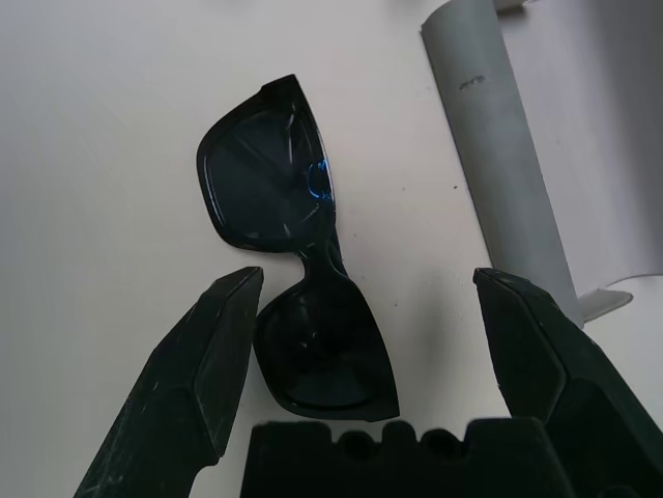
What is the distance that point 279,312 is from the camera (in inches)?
6.25

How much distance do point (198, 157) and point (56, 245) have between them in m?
0.061

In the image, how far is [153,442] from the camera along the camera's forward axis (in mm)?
67

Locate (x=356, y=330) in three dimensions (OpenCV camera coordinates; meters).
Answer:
(0.012, 0.032, 0.160)

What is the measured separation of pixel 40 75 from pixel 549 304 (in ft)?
0.592

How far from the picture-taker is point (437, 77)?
184mm

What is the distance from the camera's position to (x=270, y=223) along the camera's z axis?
0.160 m

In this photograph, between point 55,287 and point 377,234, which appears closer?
point 55,287

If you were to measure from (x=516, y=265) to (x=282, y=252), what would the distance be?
0.342 ft

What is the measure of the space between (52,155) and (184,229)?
5.4cm

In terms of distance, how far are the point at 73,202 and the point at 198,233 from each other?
4.6 cm

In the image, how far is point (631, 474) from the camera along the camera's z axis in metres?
0.064

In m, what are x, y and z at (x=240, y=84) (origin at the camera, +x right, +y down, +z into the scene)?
(-0.035, -0.066, 0.164)

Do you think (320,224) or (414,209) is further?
(414,209)

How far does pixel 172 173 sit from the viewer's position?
0.159 metres

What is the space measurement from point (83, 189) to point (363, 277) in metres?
0.116

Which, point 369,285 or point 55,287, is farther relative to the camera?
point 369,285

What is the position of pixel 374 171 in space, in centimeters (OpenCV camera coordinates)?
(2.1, -3.3, 18.0)

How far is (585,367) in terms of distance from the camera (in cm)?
7.8

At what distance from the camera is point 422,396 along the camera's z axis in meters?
0.189

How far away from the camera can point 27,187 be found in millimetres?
146
